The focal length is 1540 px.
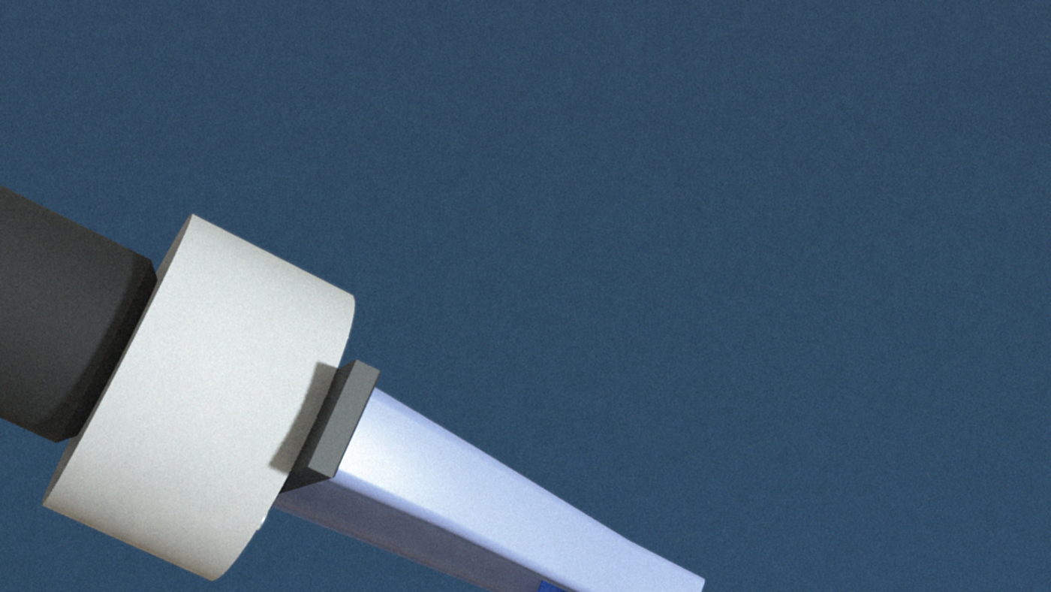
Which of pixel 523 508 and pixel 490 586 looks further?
pixel 490 586

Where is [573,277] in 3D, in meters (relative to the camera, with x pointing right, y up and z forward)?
(0.083, 0.032, 2.690)

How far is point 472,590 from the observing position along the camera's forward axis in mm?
1939

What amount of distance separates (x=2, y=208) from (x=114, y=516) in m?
0.064

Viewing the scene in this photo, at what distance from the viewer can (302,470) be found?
0.292 m

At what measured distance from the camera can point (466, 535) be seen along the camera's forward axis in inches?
12.08

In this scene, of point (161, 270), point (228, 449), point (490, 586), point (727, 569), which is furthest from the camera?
point (727, 569)

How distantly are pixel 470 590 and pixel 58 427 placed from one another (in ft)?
5.475

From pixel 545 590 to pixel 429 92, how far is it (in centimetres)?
316.1

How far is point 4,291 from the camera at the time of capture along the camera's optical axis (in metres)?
0.295

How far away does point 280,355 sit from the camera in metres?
0.300

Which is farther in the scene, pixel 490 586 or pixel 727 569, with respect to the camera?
pixel 727 569

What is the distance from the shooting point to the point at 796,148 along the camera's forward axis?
3.217 metres

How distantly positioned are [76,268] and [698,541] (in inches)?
70.47

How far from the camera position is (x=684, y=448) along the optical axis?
7.299 feet

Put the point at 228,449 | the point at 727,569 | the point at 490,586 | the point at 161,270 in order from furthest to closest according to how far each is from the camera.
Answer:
the point at 727,569 > the point at 490,586 > the point at 161,270 > the point at 228,449

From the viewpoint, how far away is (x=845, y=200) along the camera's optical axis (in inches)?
117.77

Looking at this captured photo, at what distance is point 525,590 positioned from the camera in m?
0.363

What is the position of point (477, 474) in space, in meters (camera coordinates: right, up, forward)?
(-0.010, -0.036, 0.309)

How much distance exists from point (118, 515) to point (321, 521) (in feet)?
0.210

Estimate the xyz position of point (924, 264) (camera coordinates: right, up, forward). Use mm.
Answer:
(712, 57, 2755)

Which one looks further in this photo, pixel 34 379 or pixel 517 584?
pixel 517 584

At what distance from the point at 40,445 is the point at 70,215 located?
781mm
